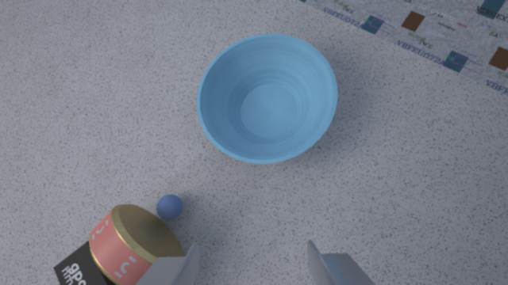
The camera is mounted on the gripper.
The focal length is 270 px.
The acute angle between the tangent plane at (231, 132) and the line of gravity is 39 deg.
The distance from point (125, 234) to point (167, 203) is 6.3 cm.
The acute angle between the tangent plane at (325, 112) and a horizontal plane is 52 deg.
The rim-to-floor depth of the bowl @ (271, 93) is 4.3 cm.
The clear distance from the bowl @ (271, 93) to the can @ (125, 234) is 10.1 cm.
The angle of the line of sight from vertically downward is 18 deg.
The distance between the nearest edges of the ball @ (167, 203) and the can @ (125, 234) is 0.5 cm.
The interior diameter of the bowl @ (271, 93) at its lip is 13.7 cm.
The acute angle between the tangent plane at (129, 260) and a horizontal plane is 24 deg.
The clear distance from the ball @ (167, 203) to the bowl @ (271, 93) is 7.5 cm.
